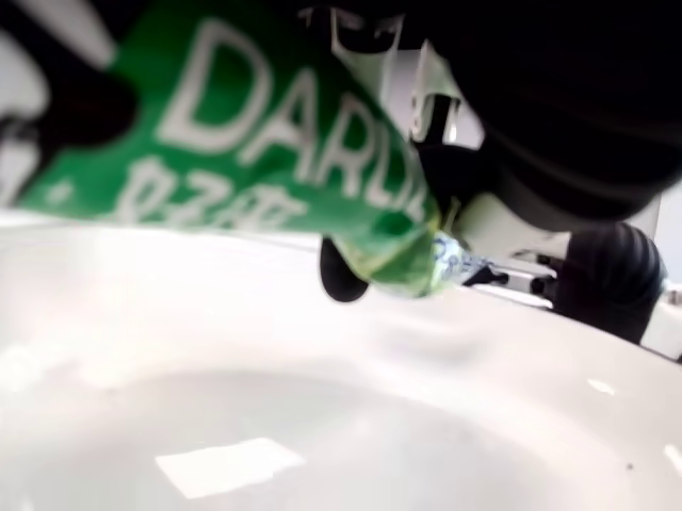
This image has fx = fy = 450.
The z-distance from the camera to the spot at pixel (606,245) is 0.183 m.
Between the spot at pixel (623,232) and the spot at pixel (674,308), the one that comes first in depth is the spot at pixel (674,308).
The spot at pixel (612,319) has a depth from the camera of 0.188 m.
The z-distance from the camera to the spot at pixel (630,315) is 0.180 m.
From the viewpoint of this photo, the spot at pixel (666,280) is 0.175 m away.
